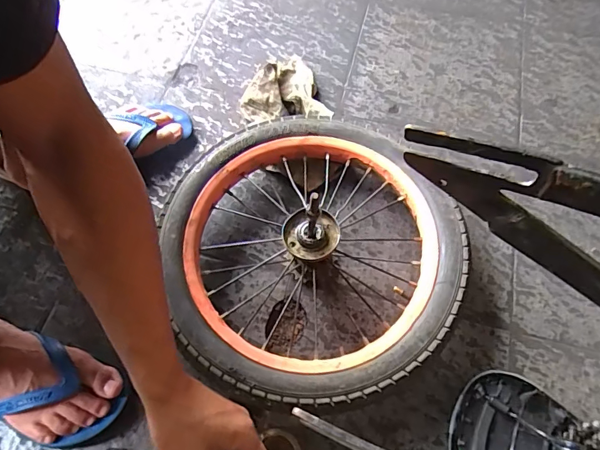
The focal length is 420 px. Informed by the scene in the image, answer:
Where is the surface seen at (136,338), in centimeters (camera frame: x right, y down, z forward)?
(-14.1, 9.8, 35.9)

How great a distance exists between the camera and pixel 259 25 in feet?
2.59

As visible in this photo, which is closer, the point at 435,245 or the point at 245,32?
the point at 435,245

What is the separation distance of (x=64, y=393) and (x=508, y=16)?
3.117ft

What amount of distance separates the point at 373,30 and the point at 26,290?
2.350 feet

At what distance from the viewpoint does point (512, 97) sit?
2.343 feet

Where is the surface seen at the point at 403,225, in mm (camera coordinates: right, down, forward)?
(153, 1, 612)

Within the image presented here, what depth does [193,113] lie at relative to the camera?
69.9 cm

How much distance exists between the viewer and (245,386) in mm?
448

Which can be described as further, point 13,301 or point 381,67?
point 381,67

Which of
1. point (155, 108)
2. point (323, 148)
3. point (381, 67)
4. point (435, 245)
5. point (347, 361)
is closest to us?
point (347, 361)

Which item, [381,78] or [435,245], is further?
[381,78]

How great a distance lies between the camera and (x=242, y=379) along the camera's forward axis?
451 mm

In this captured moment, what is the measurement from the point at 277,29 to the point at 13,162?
19.60 inches

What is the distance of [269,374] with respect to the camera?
0.45m

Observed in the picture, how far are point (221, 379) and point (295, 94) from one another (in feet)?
1.47

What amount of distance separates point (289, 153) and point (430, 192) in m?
0.20

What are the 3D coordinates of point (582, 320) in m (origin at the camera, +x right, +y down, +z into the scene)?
(0.370, 0.125, 0.544)

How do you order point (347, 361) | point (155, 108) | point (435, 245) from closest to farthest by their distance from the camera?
1. point (347, 361)
2. point (435, 245)
3. point (155, 108)

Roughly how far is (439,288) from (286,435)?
24.1cm

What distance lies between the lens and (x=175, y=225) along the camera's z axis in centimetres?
52.7

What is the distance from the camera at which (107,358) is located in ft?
1.72

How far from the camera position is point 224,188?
0.57m
